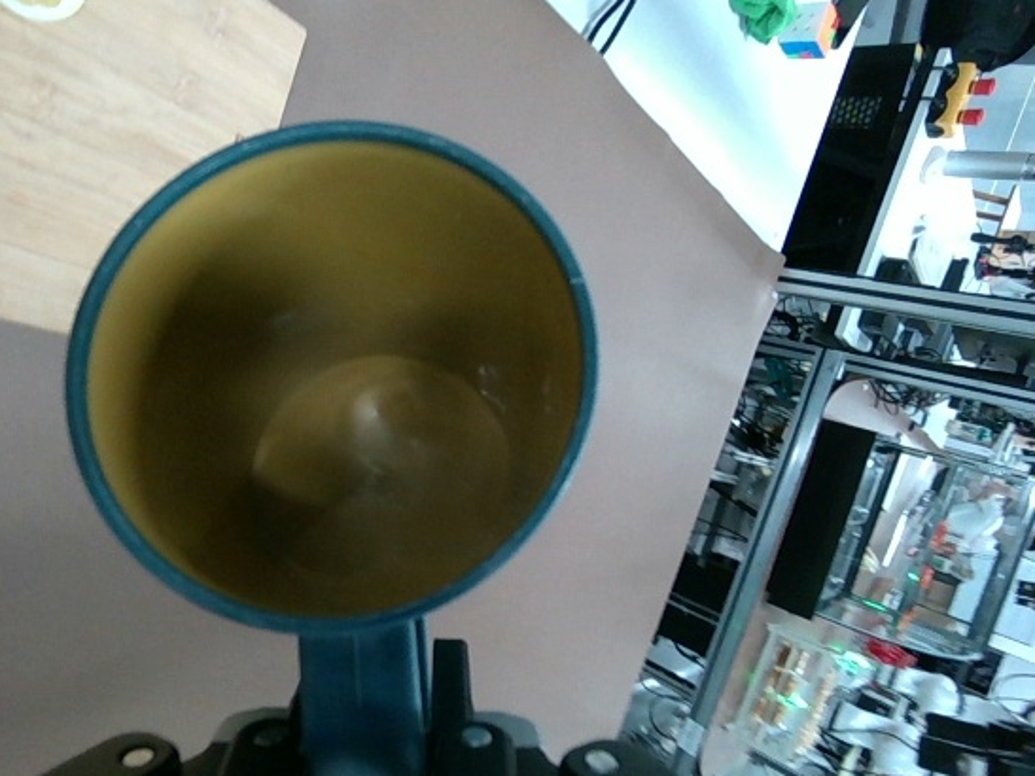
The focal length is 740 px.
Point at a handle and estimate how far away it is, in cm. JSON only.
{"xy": [364, 714], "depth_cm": 11.4}
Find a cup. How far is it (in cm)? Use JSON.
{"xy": [335, 392], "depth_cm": 14.6}
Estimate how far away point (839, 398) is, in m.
1.84
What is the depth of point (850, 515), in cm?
174.9
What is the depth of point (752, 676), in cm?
197.2
